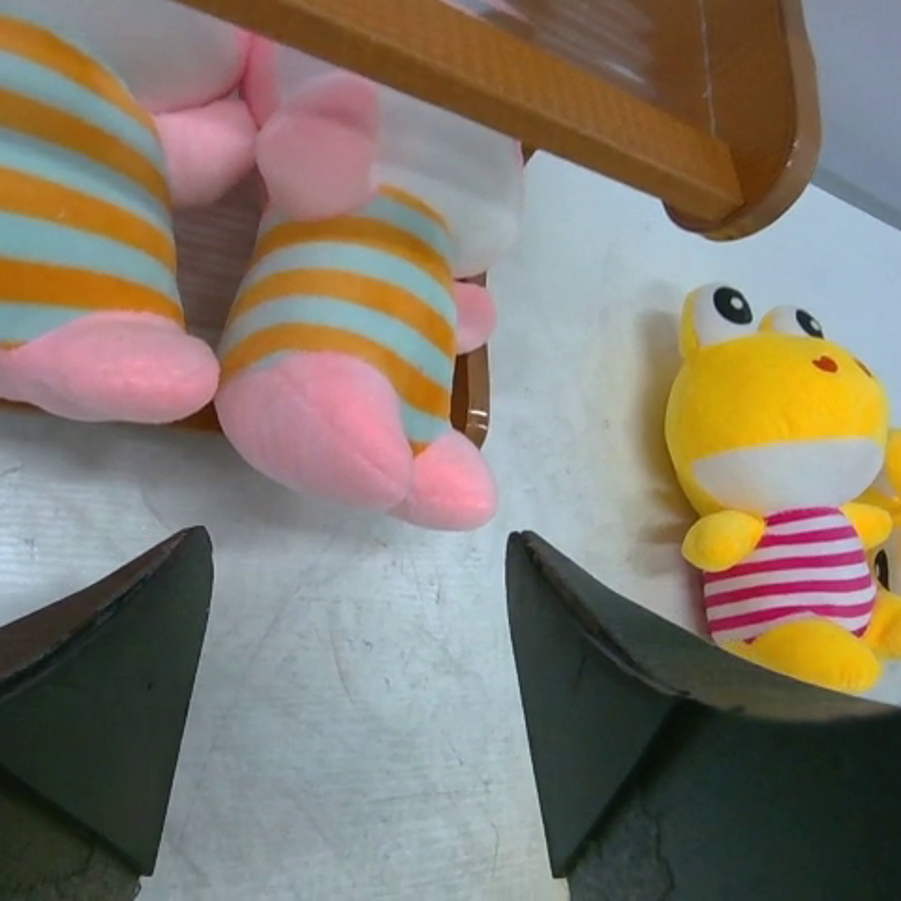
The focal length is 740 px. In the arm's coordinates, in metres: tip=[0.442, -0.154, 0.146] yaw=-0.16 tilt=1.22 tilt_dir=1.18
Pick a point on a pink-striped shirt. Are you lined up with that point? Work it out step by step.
Pink-striped shirt: at (806, 571)
Spot straight below the gripper: (183, 590)
Gap right in the picture ≈ 0.268 m
Gap up in the picture ≈ 0.019 m
Picture right, in the arm's axes = (cos(yaw), sin(yaw)) = (cos(-0.16), sin(-0.16)) = (0.987, -0.159)
Picture up, in the arm's axes = (-sin(yaw), cos(yaw)) = (0.159, 0.987)
Move = gap right × picture right + gap up × picture up = 0.268 × (0.987, -0.159) + 0.019 × (0.159, 0.987) = (0.268, -0.024) m
Goal = tip + move = (0.442, -0.154) + (0.268, -0.024) = (0.710, -0.178) m
Distance to move = √(0.268² + (-0.024)²) = 0.269 m
Lined up (within 0.02 m)? 0.269 ≥ 0.02, so no
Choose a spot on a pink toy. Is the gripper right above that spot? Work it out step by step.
Pink toy: at (393, 192)
Spot straight below the gripper: (183, 590)
Gap right in the picture ≈ 0.022 m
Gap up in the picture ≈ 0.106 m
Picture right, in the arm's axes = (cos(yaw), sin(yaw)) = (cos(-0.16), sin(-0.16)) = (0.987, -0.159)
Picture up, in the arm's axes = (-sin(yaw), cos(yaw)) = (0.159, 0.987)
Move = gap right × picture right + gap up × picture up = 0.022 × (0.987, -0.159) + 0.106 × (0.159, 0.987) = (0.039, 0.101) m
Goal = tip + move = (0.442, -0.154) + (0.039, 0.101) = (0.481, -0.053) m
Distance to move = √(0.039² + 0.101²) = 0.108 m
Lined up (within 0.02 m)? 0.108 ≥ 0.02, so no
